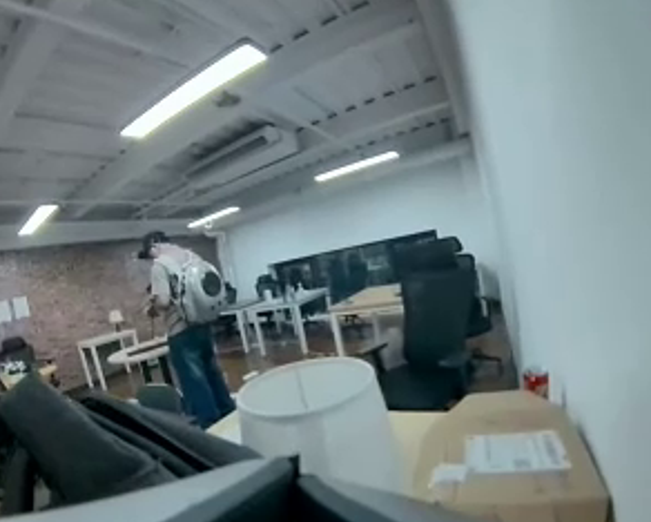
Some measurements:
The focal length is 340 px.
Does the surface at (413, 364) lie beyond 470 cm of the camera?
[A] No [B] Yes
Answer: [A] No
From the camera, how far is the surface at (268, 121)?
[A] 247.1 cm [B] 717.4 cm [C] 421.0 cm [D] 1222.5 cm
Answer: [C] 421.0 cm
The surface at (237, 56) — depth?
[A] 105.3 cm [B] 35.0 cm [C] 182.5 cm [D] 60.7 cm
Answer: [C] 182.5 cm
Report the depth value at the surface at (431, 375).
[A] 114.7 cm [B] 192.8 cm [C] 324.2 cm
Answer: [B] 192.8 cm
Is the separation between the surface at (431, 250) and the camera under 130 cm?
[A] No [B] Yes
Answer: [A] No
